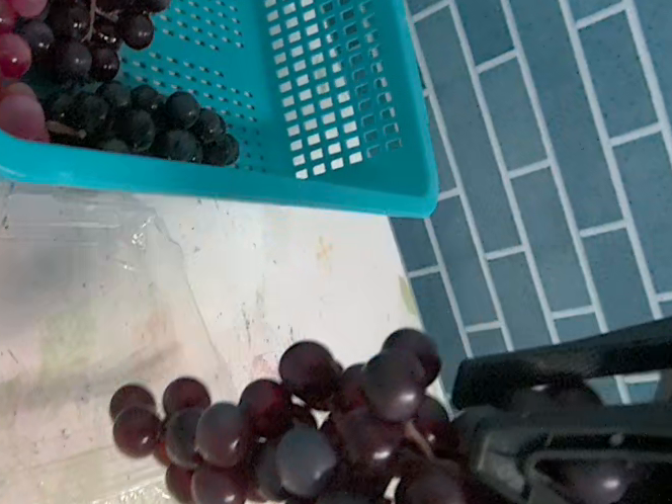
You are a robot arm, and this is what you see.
Is the surface at 10,302 nearer the camera than the surface at 432,62 is?
A: No
B: Yes
B
Compare the depth of the surface at 645,207 and the surface at 18,492; which is closer to the camera?
A: the surface at 645,207
B: the surface at 18,492
B
Checking: how far is the surface at 543,478 from my camera right now?
A: 175 millimetres
B: 98 millimetres
C: 313 millimetres
A
Depth of the surface at 60,468 from the viewer?
A: 306 millimetres
B: 631 millimetres
C: 149 millimetres
D: 72 millimetres
A
From the camera, how far is the surface at 47,418?
A: 163 millimetres
B: 305 millimetres
B
how far apart the surface at 10,302 and the surface at 645,207
A: 4518 millimetres
B: 506 millimetres
C: 1050 millimetres
D: 2178 millimetres
B
